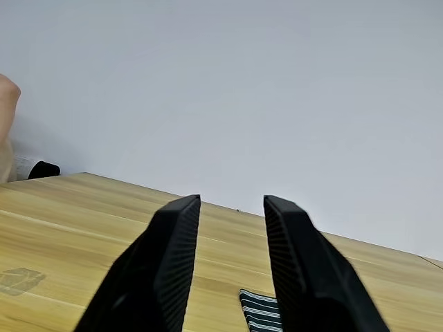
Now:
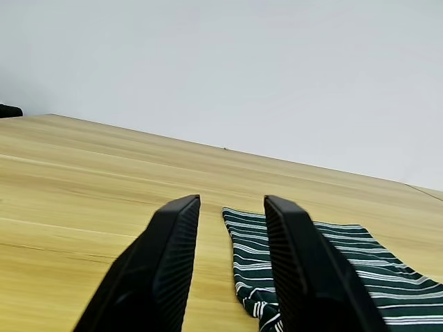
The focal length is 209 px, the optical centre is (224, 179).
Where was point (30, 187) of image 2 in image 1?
[69, 261]
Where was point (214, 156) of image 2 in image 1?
[229, 221]
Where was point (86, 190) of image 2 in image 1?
hidden
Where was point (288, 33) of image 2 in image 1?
[298, 118]
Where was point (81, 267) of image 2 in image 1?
out of view
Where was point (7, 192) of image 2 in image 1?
[50, 267]
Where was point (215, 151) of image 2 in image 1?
[229, 215]
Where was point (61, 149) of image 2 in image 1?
[94, 214]
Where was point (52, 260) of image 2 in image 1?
out of view
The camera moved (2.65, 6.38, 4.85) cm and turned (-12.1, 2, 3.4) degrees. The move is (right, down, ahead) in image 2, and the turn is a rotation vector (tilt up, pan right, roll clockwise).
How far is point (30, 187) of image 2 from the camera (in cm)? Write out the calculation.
Match in image 1: (69, 261)
Lens distortion: small
Corrected for the turn = (69, 261) rotated by (12.1, -2, -3.4) degrees = (71, 223)
Parallax in x = 71 - 30 = 41 px
Pixels from centre = 71 - 224 = -153 px
Depth = (focal length × move right - pixels from centre × move ahead) / parallax = (209 × 2.65 - (-153) × 4.85) / 41 = (553.85 - (-742.05)) / 41 = 1295.9 / 41 = 31.6 cm
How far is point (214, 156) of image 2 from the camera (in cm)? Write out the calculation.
Match in image 1: (229, 221)
Lens distortion: small
Corrected for the turn = (229, 221) rotated by (12.1, -2, -3.4) degrees = (223, 176)
Parallax in y = 176 - 156 = 20 px
Pixels from centre = 176 - 179 = -3 px
Depth = (focal length × move down - pixels from centre × move ahead) / parallax = (209 × 6.38 - (-3) × 4.85) / 20 = (1333.42 - (-14.55)) / 20 = 1347.97 / 20 = 67.4 cm
